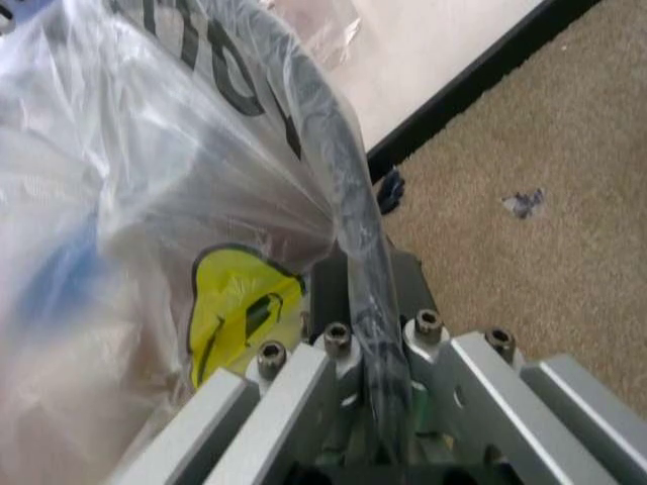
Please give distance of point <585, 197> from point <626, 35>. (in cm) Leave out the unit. 17.5
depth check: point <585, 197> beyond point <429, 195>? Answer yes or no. no
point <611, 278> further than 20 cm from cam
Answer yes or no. yes
